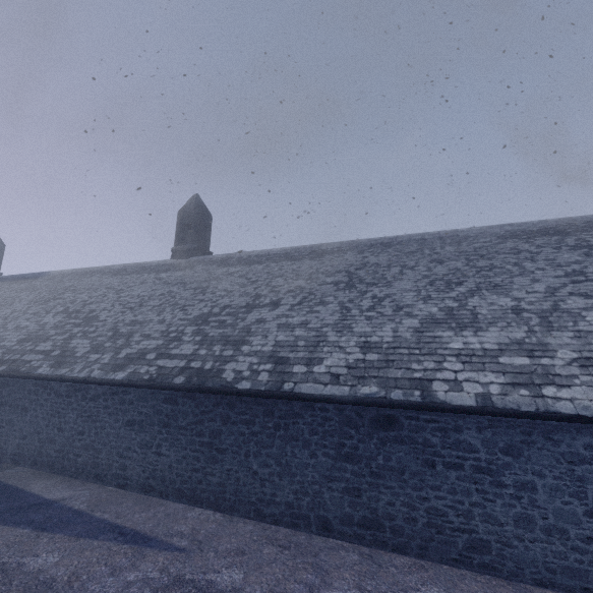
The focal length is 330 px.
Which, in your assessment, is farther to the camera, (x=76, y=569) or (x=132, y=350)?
(x=132, y=350)

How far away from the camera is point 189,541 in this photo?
643cm

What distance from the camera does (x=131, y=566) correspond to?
18.3 ft

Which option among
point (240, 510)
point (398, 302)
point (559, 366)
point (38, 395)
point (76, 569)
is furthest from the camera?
point (38, 395)

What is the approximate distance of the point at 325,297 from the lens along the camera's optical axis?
36.2 feet

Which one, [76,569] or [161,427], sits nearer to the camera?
[76,569]

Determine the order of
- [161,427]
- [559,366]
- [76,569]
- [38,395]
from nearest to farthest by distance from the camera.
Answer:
[76,569] → [559,366] → [161,427] → [38,395]

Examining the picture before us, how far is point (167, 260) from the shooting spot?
18249 mm

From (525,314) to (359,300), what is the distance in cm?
424

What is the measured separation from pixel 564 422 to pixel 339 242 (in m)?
10.6

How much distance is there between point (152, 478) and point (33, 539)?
105 inches

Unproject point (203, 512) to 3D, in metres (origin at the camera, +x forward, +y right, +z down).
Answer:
(7.72, -2.23, 5.17)

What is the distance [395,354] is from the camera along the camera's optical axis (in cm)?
797

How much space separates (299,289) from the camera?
39.5 feet

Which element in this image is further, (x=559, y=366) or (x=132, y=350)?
(x=132, y=350)

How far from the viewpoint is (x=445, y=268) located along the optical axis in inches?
435

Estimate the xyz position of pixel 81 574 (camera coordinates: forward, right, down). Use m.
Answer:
(5.30, -3.58, 4.63)

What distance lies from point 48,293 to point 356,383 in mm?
18703

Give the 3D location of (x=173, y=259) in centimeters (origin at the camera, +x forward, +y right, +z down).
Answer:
(1814, -696, -205)

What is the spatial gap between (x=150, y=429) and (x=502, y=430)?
844 cm

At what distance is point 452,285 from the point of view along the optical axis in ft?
32.8

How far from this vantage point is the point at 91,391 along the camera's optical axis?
32.3 feet

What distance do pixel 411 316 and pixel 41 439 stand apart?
477 inches
